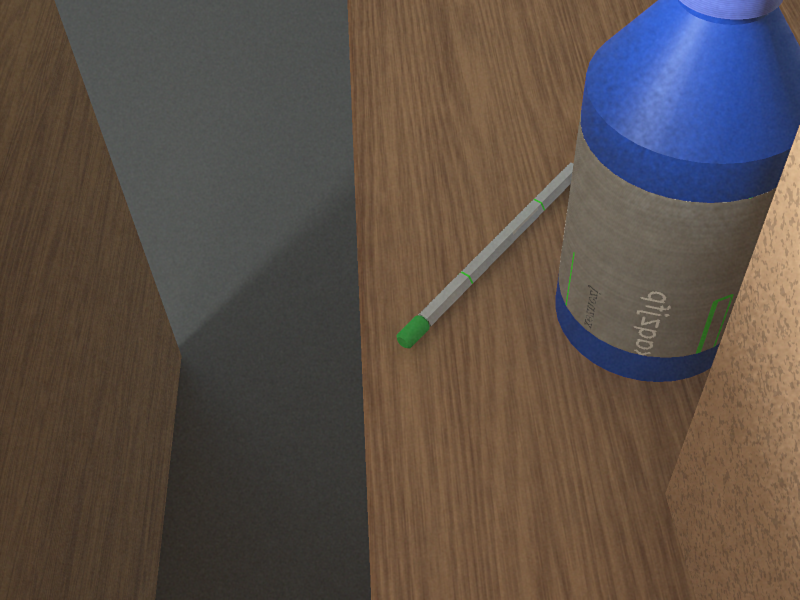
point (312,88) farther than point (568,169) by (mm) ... 1334
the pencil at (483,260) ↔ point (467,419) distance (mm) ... 70
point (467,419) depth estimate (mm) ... 338
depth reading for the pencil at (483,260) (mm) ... 376
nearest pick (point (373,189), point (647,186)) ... point (647,186)
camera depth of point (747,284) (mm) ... 231
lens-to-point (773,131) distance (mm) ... 264
